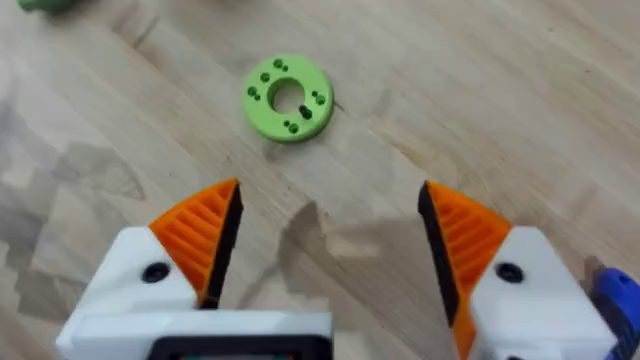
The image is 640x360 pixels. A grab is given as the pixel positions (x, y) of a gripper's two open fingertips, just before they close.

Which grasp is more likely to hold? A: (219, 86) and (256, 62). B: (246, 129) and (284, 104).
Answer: B

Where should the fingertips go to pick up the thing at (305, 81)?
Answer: [[233, 132], [296, 96]]

